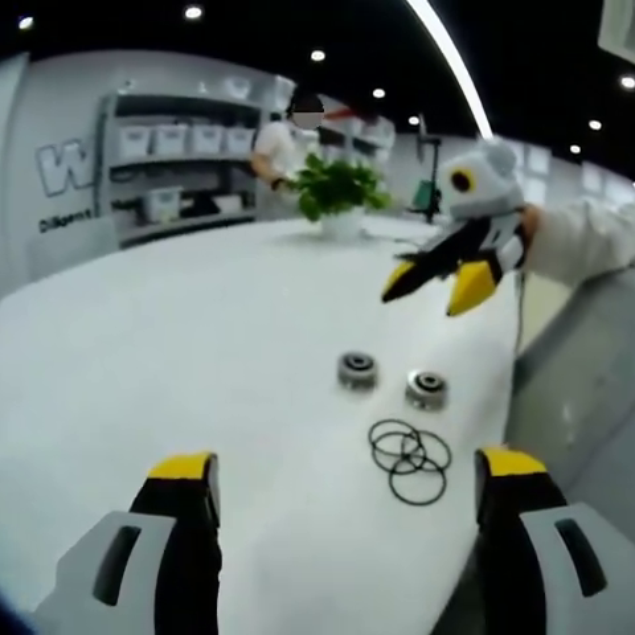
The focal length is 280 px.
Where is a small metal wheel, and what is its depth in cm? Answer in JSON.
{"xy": [355, 367], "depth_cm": 27.4}
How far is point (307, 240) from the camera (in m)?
0.912
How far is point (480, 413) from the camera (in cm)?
24.4
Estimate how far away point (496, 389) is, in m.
0.277
